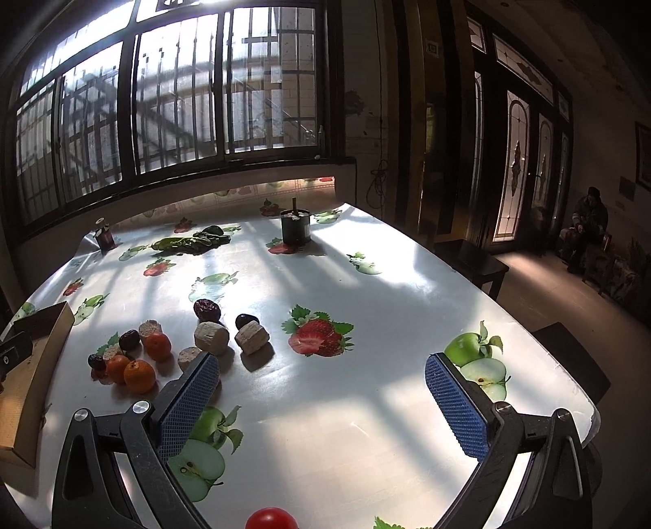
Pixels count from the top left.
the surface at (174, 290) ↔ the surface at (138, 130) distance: 141.9 cm
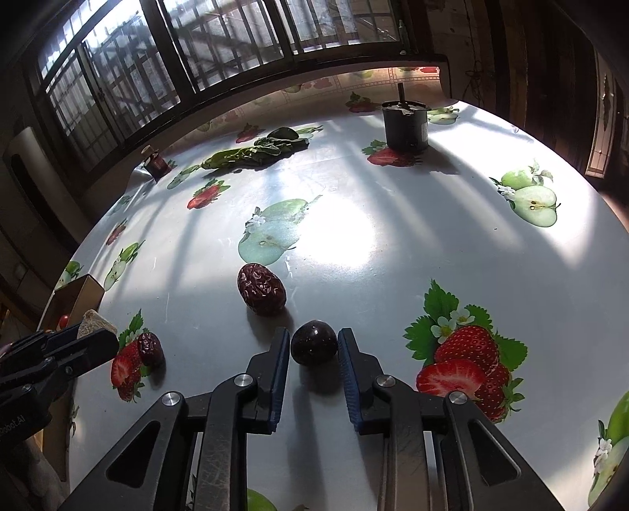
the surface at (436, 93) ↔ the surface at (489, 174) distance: 35.1 cm
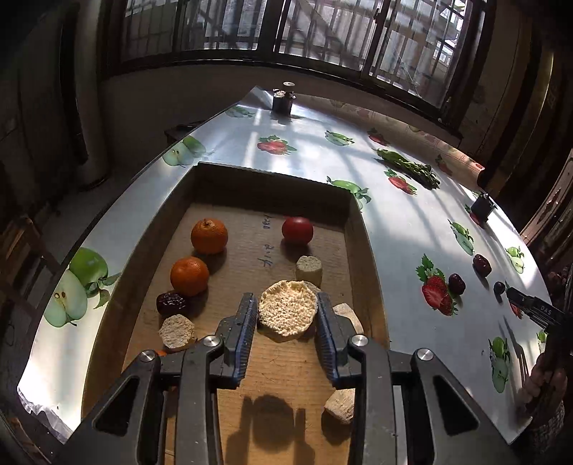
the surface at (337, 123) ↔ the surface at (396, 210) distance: 40.2 cm
